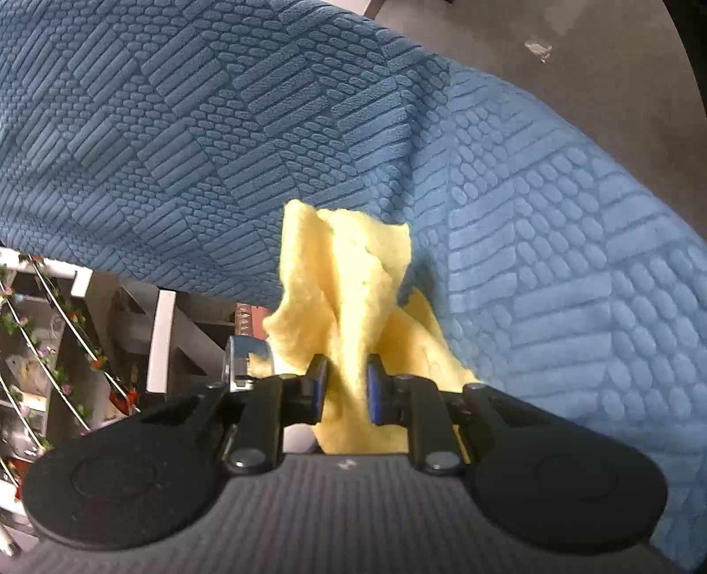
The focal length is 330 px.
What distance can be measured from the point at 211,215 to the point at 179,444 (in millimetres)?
268

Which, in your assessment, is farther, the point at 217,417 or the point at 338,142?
the point at 338,142

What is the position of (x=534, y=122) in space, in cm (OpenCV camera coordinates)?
(10.4, -9.0, 14.4)

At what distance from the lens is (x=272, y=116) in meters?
0.229

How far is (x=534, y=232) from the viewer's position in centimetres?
14.3

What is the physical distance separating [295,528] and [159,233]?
1.059ft

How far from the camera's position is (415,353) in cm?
14.0

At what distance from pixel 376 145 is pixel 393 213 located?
0.185 feet

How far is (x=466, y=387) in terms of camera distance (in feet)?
0.282

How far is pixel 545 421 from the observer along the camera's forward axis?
0.064 m

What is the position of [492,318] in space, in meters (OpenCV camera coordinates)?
(0.079, 0.018, 0.165)

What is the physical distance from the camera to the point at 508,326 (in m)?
0.153

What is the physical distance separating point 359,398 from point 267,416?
0.052 meters

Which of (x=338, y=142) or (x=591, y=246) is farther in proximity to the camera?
(x=338, y=142)

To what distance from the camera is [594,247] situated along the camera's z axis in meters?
0.112

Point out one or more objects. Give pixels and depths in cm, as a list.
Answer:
- yellow cloth (348, 282): 14.3 cm

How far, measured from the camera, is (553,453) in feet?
0.169

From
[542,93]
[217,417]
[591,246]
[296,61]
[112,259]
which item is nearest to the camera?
[217,417]
